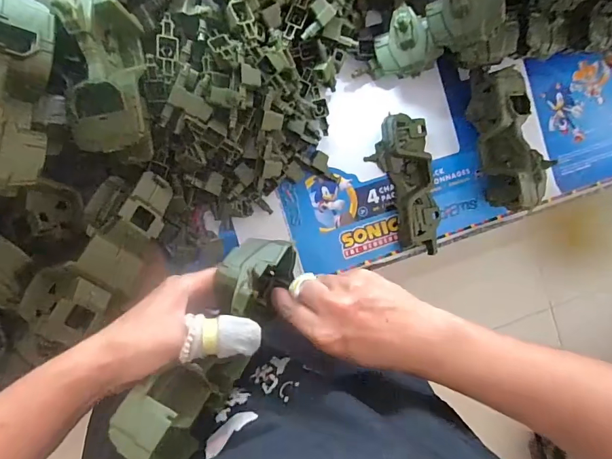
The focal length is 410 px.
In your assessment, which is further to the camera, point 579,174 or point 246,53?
point 579,174

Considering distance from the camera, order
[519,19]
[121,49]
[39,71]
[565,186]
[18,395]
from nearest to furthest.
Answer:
[18,395], [39,71], [121,49], [519,19], [565,186]

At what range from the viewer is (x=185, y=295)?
29.0 centimetres

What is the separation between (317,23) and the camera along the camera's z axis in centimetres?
45.6

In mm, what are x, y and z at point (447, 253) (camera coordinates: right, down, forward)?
(572, 97, 1642)

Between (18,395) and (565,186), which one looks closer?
(18,395)

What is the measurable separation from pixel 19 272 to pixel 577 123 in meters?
0.72

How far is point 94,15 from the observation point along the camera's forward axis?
0.38 meters

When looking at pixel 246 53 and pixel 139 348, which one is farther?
pixel 246 53

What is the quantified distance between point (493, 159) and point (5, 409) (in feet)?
1.82

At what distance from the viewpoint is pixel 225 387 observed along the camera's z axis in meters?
0.29

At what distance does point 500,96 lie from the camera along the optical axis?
482 mm

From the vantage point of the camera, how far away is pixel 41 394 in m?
0.25

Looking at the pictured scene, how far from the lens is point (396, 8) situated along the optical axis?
1.586ft

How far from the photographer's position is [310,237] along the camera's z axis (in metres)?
0.54

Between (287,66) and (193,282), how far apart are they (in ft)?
0.90

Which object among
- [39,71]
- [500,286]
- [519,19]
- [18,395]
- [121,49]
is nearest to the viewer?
[18,395]

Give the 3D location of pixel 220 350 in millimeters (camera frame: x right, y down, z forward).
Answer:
(-54, 76, 258)

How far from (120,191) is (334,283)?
286 millimetres

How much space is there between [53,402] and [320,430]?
162 millimetres

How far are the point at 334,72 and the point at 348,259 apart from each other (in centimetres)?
23.9

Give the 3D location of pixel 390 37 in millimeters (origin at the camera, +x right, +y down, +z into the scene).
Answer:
(102, -231, 489)

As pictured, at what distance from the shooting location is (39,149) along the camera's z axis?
0.34 meters
